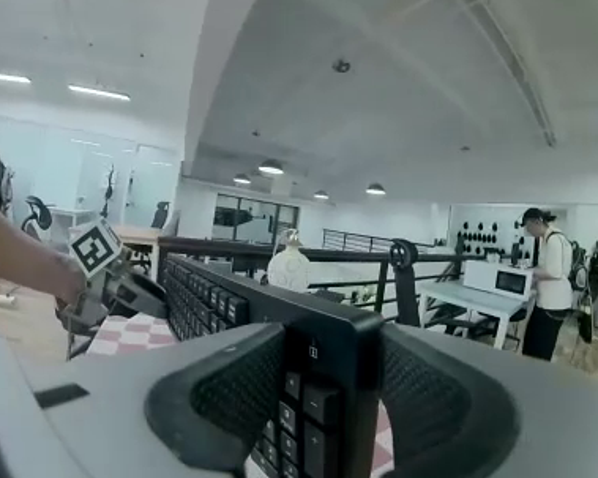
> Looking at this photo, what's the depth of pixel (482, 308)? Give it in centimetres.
Around 144.1 cm
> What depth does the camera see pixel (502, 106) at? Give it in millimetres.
Around 2715 mm
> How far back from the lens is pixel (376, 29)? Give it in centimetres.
Around 198.1 cm
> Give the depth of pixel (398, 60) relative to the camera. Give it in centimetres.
Around 243.0 cm
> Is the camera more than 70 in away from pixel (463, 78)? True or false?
True
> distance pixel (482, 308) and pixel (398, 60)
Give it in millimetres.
Around 3020 mm
